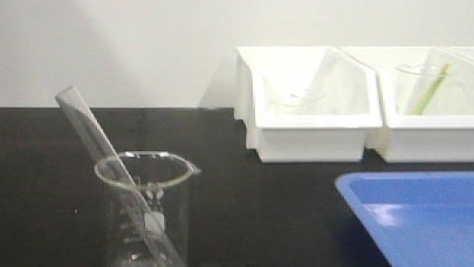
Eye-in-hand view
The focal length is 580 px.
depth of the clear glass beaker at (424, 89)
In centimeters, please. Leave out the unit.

78.0

